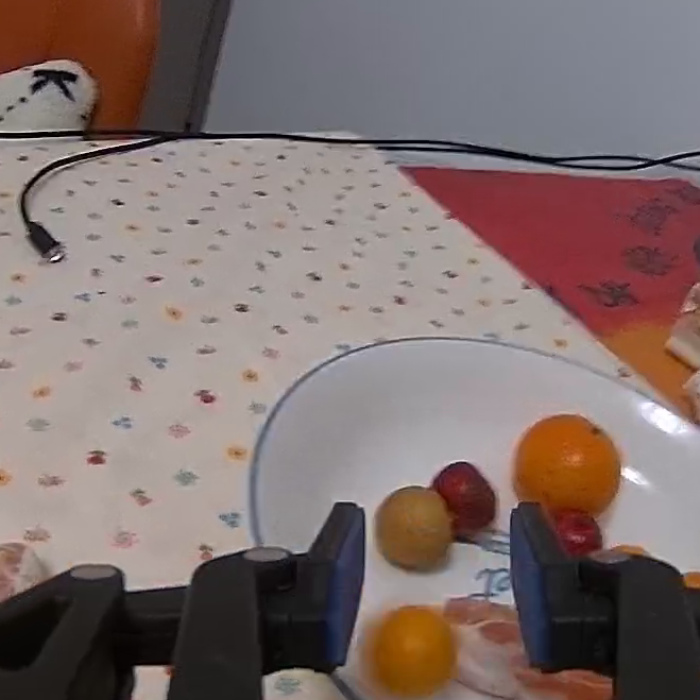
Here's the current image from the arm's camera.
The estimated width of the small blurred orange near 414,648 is 2.5 cm.
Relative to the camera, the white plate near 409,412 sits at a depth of 29.7 cm.
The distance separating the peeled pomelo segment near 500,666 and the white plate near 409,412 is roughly 11.2 cm.
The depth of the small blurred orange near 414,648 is 19.4 cm.
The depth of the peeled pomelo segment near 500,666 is 21.0 cm.
